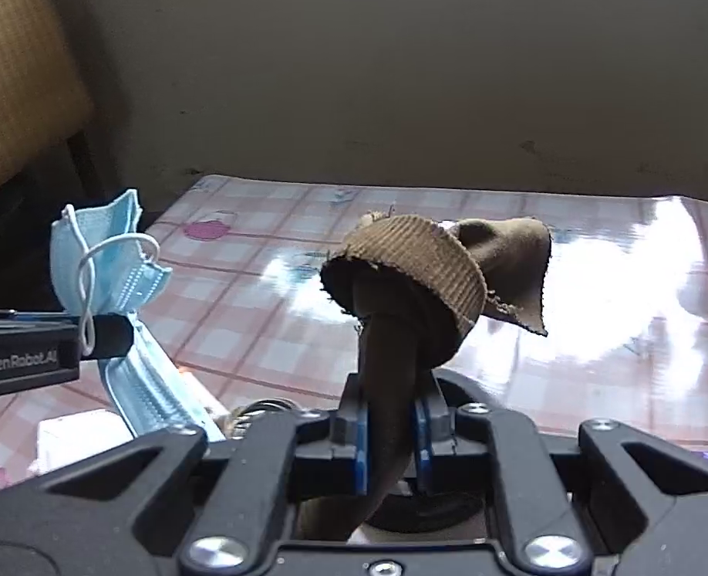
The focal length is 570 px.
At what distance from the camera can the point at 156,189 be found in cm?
140.7

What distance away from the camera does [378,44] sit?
1.067 m

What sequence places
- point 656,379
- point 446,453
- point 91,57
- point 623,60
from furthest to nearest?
point 91,57 > point 623,60 > point 656,379 > point 446,453

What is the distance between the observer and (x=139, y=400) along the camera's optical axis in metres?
0.201

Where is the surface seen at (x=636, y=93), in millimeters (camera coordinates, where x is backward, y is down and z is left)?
(-989, -377, -556)

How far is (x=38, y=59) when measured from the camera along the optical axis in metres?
0.974

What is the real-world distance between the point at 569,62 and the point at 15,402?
3.451 feet

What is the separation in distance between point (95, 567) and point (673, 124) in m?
1.221

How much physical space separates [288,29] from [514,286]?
1095mm

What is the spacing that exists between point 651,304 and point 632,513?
0.424m

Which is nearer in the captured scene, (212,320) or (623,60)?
(212,320)

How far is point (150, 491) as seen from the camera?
2.78 inches

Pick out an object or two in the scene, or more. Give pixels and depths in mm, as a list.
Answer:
- brown knotted cloth [429, 289]: 106 mm

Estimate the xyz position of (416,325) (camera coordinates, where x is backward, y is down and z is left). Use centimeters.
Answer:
(-11.1, 0.7, -1.2)

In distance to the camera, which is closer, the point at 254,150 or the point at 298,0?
the point at 298,0

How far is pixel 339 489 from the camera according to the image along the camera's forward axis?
0.304 ft

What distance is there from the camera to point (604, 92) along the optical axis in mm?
1008

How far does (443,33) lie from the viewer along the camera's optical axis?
102.4 centimetres
